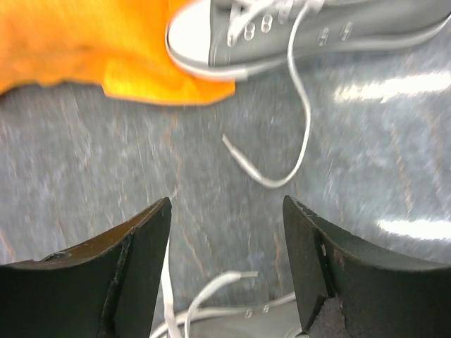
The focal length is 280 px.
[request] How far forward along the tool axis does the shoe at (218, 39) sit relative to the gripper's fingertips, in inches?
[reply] approximately 6.8 in
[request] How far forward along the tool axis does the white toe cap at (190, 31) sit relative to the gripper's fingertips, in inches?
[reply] approximately 7.5 in
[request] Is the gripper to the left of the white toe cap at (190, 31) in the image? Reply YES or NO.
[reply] NO
